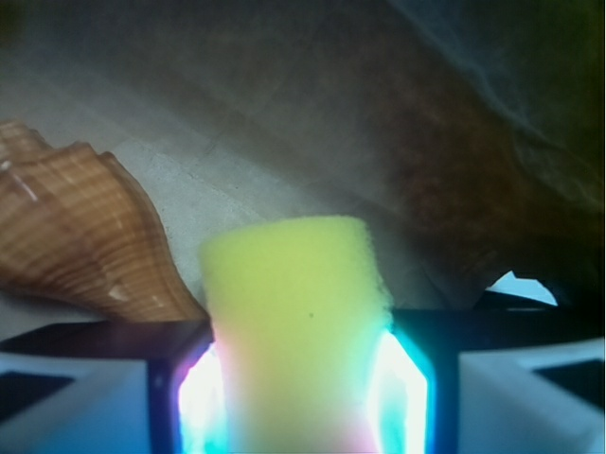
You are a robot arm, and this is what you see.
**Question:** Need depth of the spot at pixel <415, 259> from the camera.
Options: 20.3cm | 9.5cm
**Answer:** 9.5cm

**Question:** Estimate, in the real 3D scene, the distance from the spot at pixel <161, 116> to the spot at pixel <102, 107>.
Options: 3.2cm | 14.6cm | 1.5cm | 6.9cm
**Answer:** 1.5cm

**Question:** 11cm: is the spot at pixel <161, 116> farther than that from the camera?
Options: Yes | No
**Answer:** No

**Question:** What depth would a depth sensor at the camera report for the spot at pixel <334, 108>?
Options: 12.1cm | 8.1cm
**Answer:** 8.1cm

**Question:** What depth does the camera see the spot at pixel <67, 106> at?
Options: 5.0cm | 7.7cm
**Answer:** 7.7cm

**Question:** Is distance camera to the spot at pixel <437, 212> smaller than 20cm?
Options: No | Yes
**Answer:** Yes

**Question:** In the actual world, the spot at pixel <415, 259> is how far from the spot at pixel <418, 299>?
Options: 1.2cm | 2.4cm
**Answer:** 1.2cm

